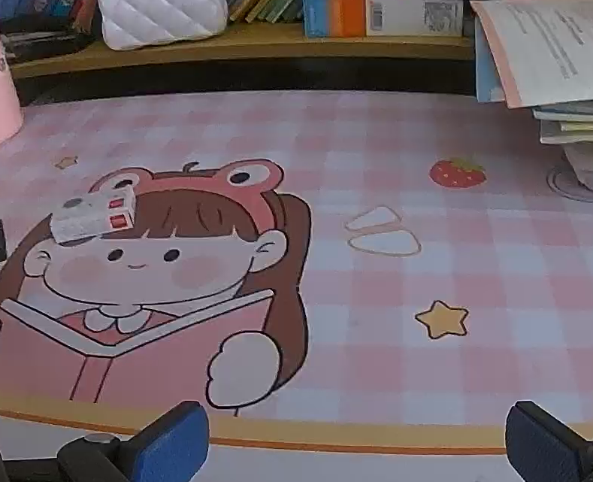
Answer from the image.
(1) So which is further, the small box @ (97, 217) or the surface at (307, 38)?
Solution: the surface at (307, 38)
(2) the depth at the surface at (386, 221)?
Solution: 32.8 cm
(3) Where along the depth axis is the surface at (72, 45), counting from the camera?
Solution: 56.1 cm
(4) Distance of the surface at (578, 368) from the lens?
Solution: 22.6 cm
(5) Compute the norm of the vector from the surface at (578, 368) to the small box @ (97, 217).
Solution: 28.5 cm
